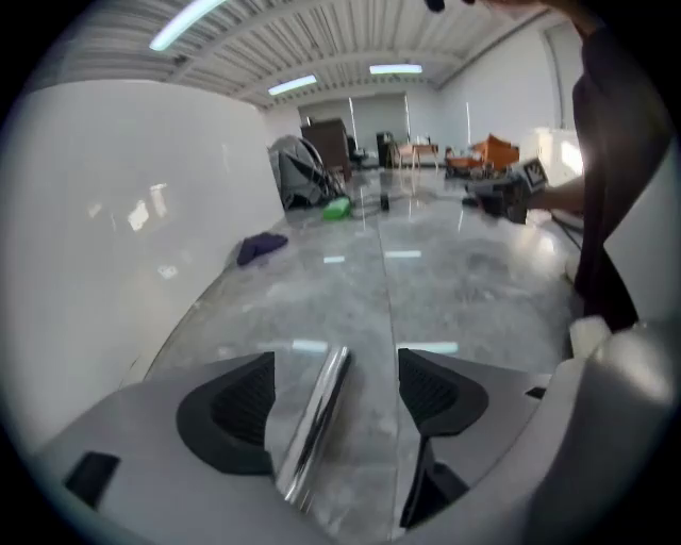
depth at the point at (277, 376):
17.1 centimeters.
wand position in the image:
(314, 420)
